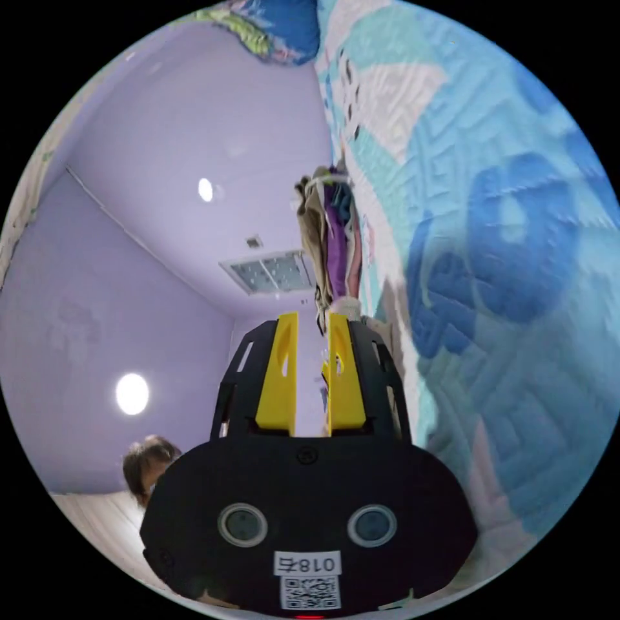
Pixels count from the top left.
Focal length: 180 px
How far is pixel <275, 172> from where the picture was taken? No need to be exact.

Maybe 942 mm.

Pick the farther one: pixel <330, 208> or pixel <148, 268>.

My answer is pixel <148, 268>.

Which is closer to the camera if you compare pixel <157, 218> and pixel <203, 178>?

Looks like pixel <203, 178>.

